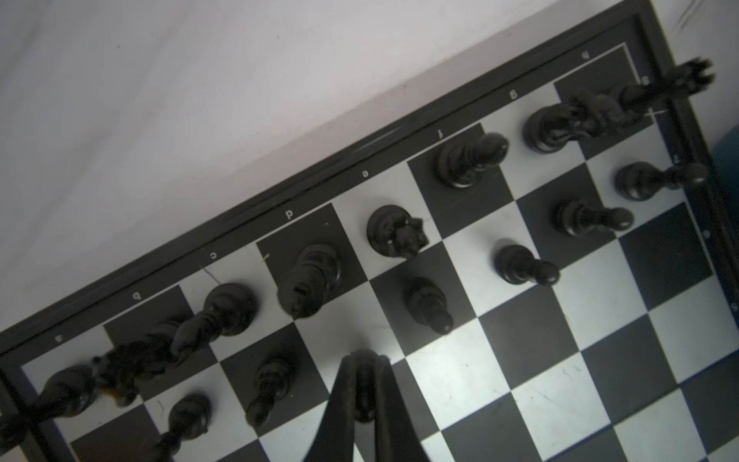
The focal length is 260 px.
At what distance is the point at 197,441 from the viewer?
112 millimetres

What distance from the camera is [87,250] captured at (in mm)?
126

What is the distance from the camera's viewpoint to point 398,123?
4.24 inches

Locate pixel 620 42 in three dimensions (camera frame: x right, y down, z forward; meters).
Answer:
(0.111, -0.074, 0.113)

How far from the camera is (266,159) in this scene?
12.8 centimetres

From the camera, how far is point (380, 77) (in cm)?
12.9

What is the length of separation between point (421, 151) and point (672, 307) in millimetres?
134

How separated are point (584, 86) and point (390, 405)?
141 millimetres

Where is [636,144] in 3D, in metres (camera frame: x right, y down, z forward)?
(0.120, -0.033, 0.115)

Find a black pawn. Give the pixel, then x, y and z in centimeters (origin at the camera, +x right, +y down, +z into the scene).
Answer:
[365,400], at (0.0, 5.0, 7.9)

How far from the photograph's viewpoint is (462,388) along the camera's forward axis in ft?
0.377

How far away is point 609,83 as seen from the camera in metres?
0.113

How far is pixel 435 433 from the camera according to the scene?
0.115 m

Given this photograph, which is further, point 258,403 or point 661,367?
point 661,367

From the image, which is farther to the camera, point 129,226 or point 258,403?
point 129,226

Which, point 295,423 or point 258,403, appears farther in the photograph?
point 295,423

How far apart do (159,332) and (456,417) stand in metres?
0.129

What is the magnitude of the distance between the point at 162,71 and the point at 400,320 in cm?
15.7
